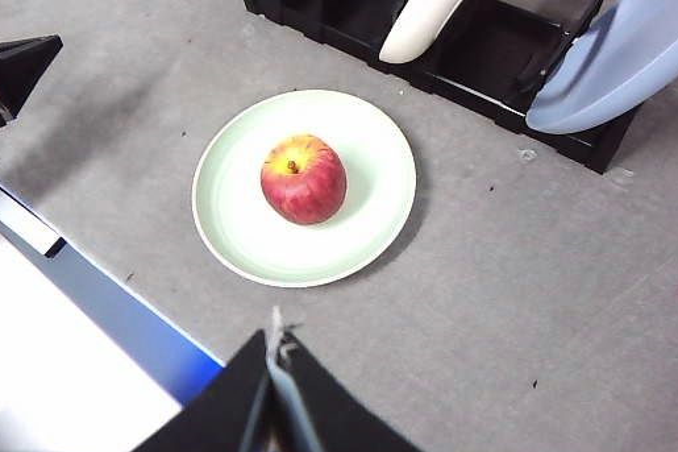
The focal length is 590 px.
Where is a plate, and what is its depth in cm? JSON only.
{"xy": [238, 193], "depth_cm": 55.3}
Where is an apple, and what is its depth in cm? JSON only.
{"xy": [304, 179], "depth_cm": 47.2}
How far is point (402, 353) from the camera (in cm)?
46.7
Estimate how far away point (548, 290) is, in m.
0.46
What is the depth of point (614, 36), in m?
0.50
